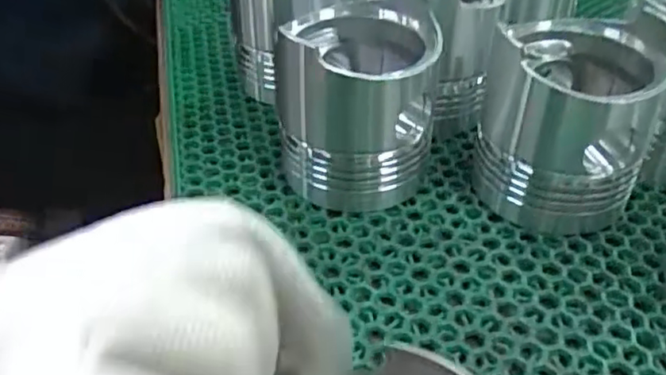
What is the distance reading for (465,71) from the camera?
1.193 feet

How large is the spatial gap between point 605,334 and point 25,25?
55.9 cm

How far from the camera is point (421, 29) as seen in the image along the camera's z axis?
32.7cm

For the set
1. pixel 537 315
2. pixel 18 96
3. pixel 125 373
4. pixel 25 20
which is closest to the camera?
pixel 125 373

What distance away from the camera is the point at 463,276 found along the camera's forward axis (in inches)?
11.93

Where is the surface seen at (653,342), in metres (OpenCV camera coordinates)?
(0.139, 0.067, 0.271)

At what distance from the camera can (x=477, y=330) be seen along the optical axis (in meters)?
0.279

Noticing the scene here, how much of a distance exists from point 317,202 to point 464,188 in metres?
0.084

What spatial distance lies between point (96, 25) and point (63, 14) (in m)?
0.031

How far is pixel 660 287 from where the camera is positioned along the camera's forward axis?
29.4cm

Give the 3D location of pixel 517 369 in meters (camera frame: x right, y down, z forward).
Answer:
(0.078, 0.076, 0.263)

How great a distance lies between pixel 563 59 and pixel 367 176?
122 millimetres

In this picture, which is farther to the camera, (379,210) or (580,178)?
(379,210)

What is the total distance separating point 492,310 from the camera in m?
0.288

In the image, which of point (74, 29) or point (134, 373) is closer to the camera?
point (134, 373)

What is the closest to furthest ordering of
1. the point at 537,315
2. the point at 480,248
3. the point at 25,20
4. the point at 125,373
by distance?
the point at 125,373 → the point at 537,315 → the point at 480,248 → the point at 25,20

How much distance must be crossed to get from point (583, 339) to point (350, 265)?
110 millimetres

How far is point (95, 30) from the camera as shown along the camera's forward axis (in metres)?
0.602

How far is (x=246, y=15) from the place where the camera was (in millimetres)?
433

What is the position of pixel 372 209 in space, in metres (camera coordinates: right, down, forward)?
(0.022, 0.012, 0.338)

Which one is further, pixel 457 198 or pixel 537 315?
pixel 457 198

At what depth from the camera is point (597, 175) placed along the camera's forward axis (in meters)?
0.304

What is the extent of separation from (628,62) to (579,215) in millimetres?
82
